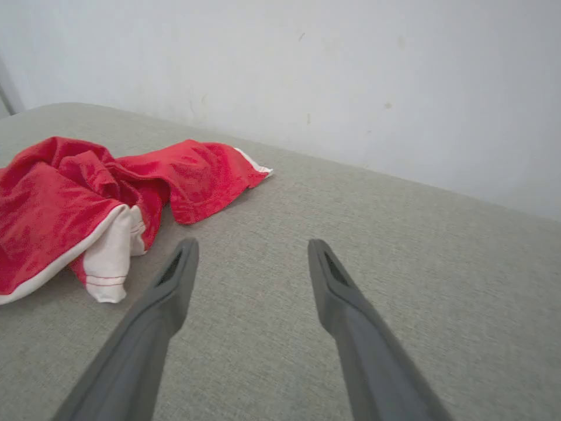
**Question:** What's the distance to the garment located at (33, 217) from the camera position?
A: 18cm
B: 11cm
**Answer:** A

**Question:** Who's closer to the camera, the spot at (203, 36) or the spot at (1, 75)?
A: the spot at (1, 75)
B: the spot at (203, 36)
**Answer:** B

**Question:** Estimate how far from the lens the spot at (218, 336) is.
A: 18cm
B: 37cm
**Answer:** A

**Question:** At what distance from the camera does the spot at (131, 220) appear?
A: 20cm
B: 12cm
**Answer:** A

